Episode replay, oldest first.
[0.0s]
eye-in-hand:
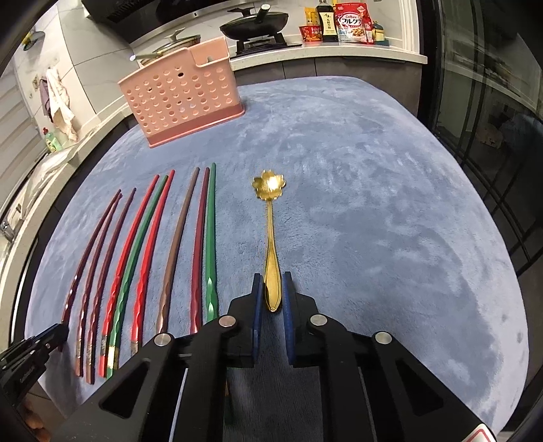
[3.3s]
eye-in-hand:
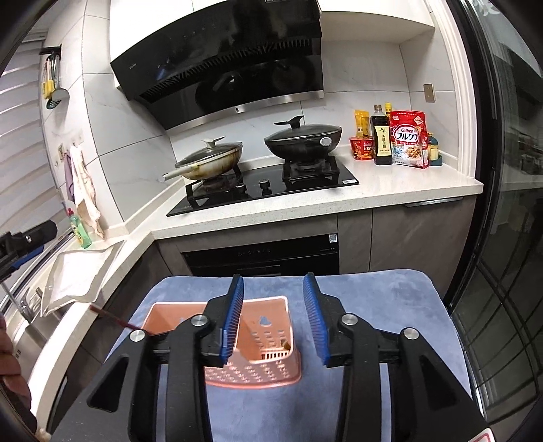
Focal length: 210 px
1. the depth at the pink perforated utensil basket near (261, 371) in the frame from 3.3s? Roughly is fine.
~22 cm
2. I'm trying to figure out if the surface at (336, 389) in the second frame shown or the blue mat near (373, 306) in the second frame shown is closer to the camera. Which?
The surface at (336, 389) in the second frame shown
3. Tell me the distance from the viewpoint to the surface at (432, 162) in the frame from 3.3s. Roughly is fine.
~71 cm
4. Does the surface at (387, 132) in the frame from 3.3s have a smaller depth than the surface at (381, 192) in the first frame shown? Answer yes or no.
No
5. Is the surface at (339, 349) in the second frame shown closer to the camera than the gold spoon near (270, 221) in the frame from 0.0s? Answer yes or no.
Yes
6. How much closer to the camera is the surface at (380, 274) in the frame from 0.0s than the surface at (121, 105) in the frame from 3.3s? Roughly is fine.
54 cm
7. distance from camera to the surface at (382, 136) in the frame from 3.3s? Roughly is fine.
~75 cm
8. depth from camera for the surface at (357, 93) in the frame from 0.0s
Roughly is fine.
~30 cm
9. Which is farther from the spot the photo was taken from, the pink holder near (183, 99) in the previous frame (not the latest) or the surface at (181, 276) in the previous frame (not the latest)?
The pink holder near (183, 99) in the previous frame (not the latest)
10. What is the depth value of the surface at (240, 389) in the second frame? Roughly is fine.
~25 cm
